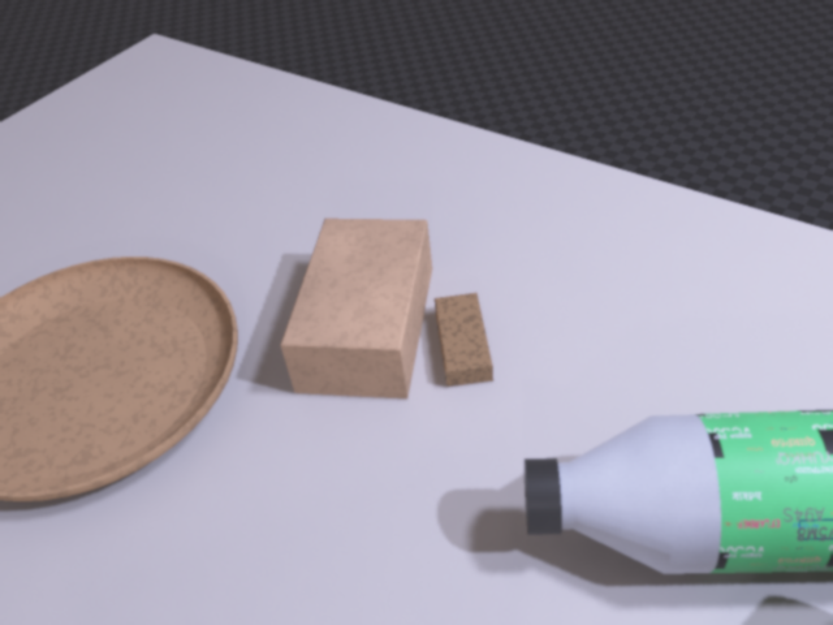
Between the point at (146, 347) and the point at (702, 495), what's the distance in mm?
297
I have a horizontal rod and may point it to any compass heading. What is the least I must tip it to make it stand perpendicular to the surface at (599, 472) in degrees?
62
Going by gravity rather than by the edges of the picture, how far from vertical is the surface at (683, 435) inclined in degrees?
79
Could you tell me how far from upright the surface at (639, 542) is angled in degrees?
9
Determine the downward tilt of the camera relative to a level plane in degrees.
44
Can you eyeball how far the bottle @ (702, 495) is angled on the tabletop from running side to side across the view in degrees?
2
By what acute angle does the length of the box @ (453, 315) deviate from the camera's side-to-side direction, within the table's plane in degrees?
85
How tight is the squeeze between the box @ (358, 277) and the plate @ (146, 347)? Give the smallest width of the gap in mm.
30
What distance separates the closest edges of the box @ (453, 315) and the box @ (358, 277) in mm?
6
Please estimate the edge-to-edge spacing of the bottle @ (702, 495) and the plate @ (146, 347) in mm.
156
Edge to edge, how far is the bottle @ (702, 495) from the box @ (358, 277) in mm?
82
